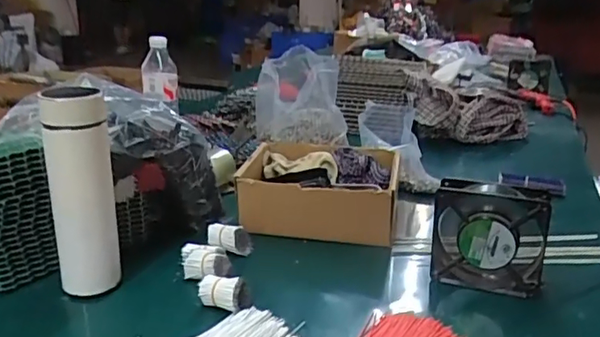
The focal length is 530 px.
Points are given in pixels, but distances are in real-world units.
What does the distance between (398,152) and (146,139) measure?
15.13 inches

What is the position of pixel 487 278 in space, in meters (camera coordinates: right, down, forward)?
(0.214, 0.126, 0.608)

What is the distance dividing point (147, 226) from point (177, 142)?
153 millimetres

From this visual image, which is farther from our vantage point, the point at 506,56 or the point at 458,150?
the point at 506,56

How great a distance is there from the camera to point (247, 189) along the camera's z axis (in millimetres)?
705

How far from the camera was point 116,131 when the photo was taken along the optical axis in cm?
61.6

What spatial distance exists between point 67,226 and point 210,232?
0.630 ft

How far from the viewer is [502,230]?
0.58m

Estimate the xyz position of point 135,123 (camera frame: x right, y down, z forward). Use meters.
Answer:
(-0.196, -0.053, 0.632)

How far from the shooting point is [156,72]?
3.332 feet

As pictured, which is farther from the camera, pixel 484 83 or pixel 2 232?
pixel 484 83

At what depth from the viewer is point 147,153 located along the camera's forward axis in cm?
64.7

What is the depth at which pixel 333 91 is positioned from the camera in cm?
85.0

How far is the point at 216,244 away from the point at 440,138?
0.67 meters

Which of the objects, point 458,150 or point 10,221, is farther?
point 458,150

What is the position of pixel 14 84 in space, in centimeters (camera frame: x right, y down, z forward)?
(-129.1, -38.1, 240.8)

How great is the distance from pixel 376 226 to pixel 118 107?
0.35 meters

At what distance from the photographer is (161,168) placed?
2.243 ft

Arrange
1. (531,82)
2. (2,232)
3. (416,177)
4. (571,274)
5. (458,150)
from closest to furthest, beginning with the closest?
(2,232) → (571,274) → (416,177) → (458,150) → (531,82)

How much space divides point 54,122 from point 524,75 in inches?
61.52

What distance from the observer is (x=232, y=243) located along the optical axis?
685 millimetres

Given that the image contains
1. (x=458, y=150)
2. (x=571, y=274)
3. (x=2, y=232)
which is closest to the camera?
(x=2, y=232)

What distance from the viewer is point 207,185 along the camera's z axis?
0.72m
